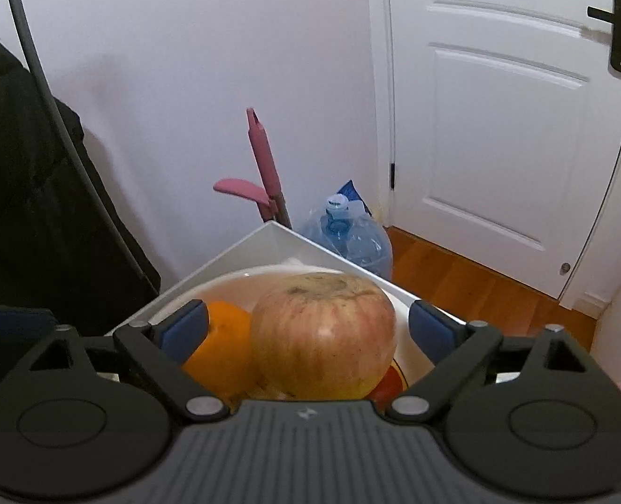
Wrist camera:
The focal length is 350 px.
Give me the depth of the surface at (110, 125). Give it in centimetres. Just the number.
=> 53.4
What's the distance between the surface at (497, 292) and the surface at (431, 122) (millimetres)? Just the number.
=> 643
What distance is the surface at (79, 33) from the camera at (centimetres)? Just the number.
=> 40.2
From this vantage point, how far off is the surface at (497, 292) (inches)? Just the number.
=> 44.7
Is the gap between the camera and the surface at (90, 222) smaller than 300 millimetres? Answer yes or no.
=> No
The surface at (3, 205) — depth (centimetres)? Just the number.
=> 31.0
